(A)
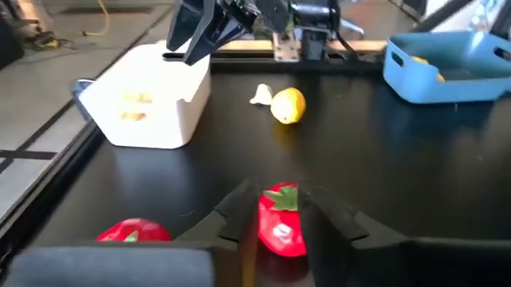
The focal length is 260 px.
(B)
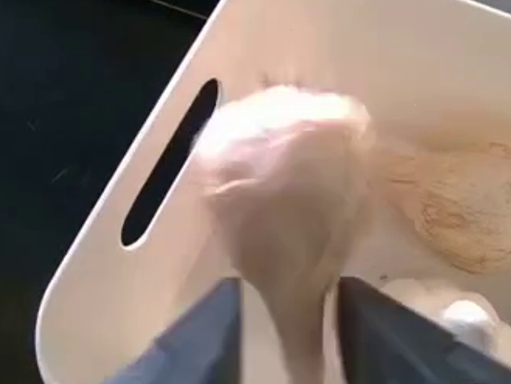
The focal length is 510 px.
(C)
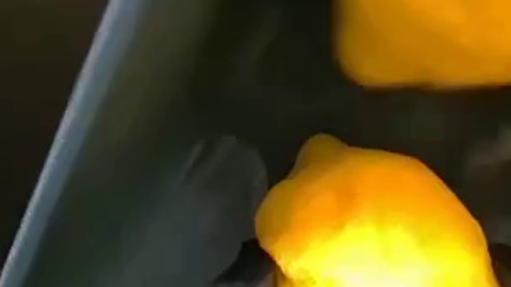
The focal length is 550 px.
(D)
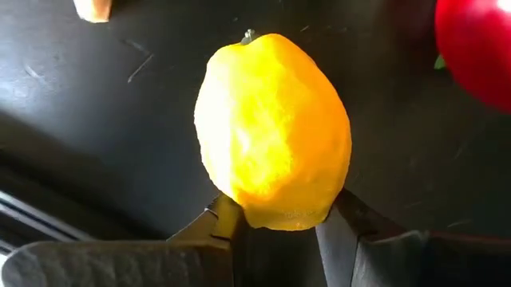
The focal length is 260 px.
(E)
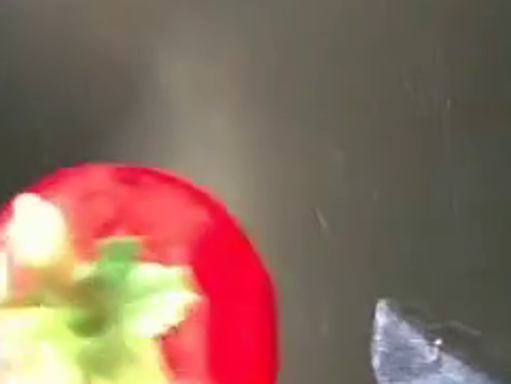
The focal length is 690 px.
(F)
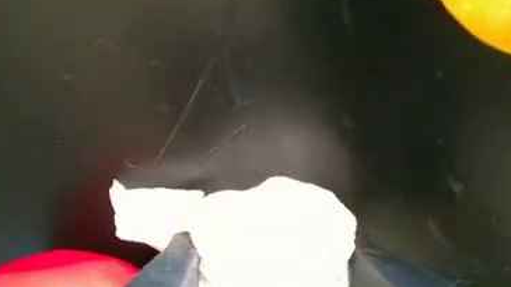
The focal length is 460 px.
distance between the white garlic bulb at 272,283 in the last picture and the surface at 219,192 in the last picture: 3.3 centimetres
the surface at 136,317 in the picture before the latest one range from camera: 11.2 centimetres
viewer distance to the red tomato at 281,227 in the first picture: 22.3 centimetres
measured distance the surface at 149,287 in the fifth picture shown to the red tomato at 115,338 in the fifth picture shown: 1.0 centimetres
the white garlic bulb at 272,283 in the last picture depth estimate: 9.6 centimetres
